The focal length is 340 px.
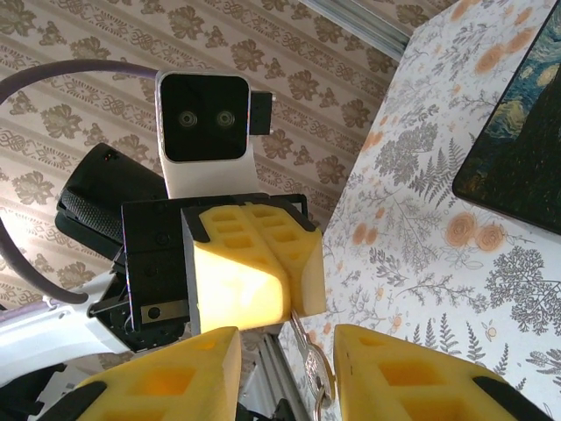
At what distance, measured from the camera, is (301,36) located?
742 mm

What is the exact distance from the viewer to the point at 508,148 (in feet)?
0.79

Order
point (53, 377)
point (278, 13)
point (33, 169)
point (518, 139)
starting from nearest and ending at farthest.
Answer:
point (518, 139) < point (53, 377) < point (33, 169) < point (278, 13)

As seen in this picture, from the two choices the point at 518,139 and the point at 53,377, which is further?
the point at 53,377

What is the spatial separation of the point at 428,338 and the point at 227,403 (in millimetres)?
334

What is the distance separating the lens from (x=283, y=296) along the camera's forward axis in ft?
0.34

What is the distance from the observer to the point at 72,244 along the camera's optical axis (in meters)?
0.69

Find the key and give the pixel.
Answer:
[308,363]

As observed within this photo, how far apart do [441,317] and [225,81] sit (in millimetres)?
316

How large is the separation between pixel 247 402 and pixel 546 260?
0.66 meters

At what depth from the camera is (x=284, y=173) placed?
2.519ft

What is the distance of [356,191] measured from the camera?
25.80 inches

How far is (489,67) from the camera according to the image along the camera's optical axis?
1.419 feet

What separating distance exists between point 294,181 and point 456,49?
0.39 metres

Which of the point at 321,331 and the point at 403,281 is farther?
the point at 321,331

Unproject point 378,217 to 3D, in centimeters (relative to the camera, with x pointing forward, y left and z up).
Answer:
(54.0, -15.0, -1.2)

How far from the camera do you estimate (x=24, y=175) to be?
2.177ft

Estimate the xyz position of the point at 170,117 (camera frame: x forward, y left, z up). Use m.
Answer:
(0.156, 0.051, 0.042)
